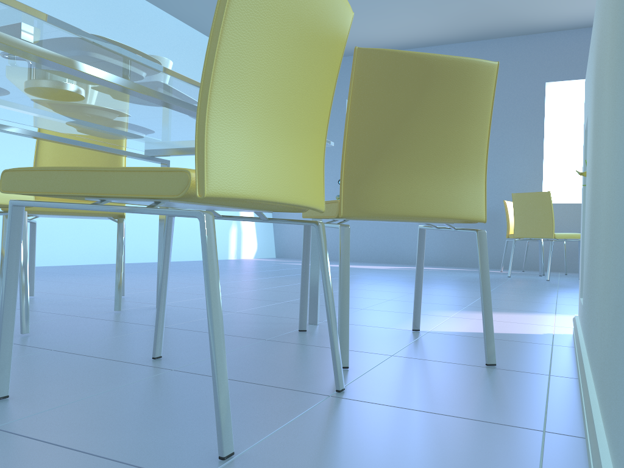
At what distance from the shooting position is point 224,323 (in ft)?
5.65

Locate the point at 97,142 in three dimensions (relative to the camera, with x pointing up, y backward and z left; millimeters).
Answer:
(382, -2266, 898)

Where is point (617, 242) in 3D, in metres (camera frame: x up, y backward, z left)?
(-0.01, -0.56, -0.32)

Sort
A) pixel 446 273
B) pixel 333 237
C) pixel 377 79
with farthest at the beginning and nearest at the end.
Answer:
1. pixel 333 237
2. pixel 446 273
3. pixel 377 79

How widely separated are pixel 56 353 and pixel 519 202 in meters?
3.97

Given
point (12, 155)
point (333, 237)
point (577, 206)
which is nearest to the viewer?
point (12, 155)

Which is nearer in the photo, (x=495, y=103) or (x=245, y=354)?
(x=245, y=354)

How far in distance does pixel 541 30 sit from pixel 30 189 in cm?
591

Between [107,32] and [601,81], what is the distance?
4638 mm

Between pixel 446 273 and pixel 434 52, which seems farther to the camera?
pixel 434 52

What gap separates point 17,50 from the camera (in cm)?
78

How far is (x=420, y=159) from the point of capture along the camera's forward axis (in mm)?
1232

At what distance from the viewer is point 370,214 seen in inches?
47.9

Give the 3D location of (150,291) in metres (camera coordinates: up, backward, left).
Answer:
(-0.27, -2.57, 0.77)

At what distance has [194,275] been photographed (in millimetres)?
3610

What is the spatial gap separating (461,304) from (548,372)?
1.25m

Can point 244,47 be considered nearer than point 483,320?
Yes

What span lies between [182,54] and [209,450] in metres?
5.50

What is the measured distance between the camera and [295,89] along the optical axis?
0.86 meters

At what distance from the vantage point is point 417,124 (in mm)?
1218

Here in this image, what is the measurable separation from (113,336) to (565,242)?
4676 millimetres

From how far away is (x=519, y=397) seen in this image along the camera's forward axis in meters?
0.99

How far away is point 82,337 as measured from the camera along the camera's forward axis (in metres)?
1.43
